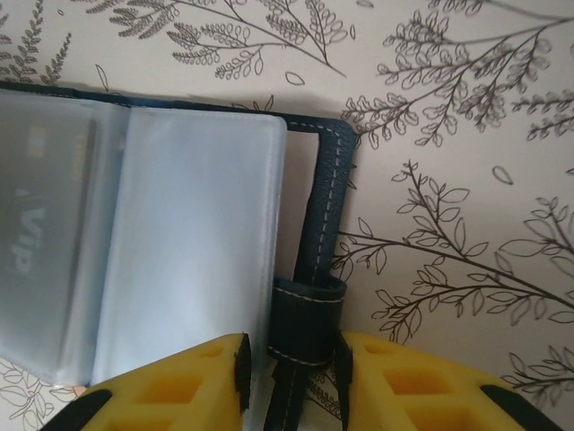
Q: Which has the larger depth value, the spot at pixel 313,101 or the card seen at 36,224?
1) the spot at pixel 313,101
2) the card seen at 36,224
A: 2
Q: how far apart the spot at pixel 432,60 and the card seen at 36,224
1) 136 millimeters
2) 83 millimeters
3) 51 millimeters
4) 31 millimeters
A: 1
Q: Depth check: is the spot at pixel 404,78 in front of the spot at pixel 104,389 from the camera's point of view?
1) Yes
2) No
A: 2
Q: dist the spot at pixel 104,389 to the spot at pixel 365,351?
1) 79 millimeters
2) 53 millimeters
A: 2
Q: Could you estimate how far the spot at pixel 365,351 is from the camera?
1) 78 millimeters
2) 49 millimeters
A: 1
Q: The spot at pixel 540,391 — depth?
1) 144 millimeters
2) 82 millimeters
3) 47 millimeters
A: 2
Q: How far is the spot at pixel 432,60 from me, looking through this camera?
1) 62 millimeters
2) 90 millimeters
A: 2
